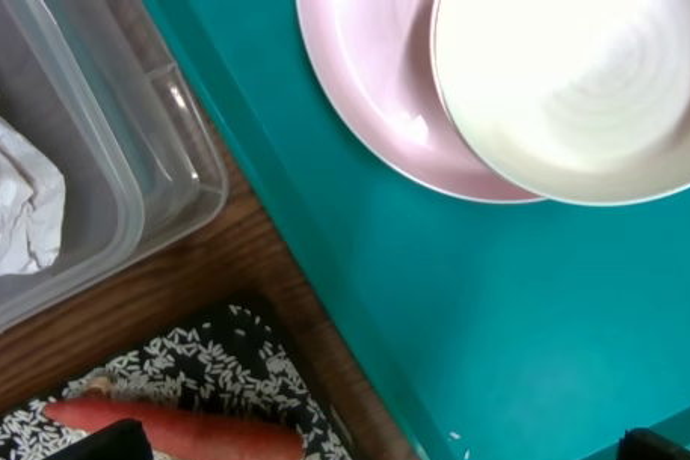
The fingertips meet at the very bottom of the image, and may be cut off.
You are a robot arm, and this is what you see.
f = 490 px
For alignment with the carrot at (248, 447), would you move the gripper left or right?
Answer: left
What's the move from fingertips to the white bowl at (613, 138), per gripper axis in inches? Round it. Positive means right and down and forward.
Answer: 4, -1, 5
The carrot — how far ahead of the fingertips along the approach axis in inches? Round it.
Answer: 4
According to the camera on the gripper, do we move up or down to point at the carrot?
Answer: down
